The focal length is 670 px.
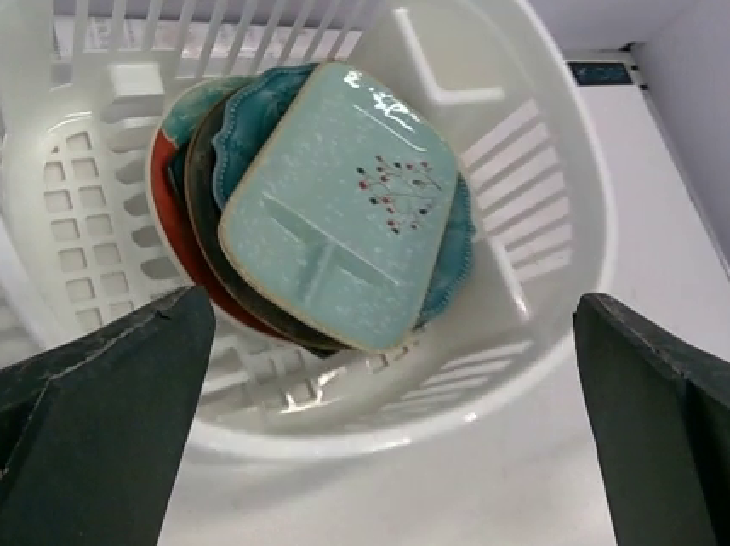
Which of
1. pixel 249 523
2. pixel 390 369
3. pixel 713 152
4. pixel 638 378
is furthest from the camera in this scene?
pixel 713 152

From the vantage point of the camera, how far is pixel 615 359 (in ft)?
0.385

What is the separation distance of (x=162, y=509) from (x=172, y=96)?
1.350 feet

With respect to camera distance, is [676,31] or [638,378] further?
[676,31]

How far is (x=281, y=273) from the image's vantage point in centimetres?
39.8

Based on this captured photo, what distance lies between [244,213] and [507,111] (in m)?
0.260

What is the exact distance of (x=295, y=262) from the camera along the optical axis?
15.95 inches

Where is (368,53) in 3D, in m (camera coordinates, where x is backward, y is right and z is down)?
(-0.548, 0.003, -0.183)

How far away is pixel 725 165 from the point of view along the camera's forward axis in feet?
2.585

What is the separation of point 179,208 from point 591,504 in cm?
41.4

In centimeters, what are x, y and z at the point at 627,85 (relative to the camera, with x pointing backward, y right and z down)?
(-79.5, 32.6, -23.2)

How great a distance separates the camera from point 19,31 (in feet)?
1.262

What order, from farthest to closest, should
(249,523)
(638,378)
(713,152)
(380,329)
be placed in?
(713,152) → (249,523) → (380,329) → (638,378)

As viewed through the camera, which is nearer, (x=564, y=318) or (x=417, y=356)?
(x=564, y=318)

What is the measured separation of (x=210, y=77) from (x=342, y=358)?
23.6 cm

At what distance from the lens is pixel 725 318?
72.0 cm

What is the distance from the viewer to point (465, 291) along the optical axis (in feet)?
1.688

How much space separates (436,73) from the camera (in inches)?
21.88

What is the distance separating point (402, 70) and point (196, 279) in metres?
0.238

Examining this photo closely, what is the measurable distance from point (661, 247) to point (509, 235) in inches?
10.34

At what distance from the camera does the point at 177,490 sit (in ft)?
1.457

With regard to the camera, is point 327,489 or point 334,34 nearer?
point 327,489

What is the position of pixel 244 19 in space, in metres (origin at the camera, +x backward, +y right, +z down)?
(-0.472, -0.086, -0.181)
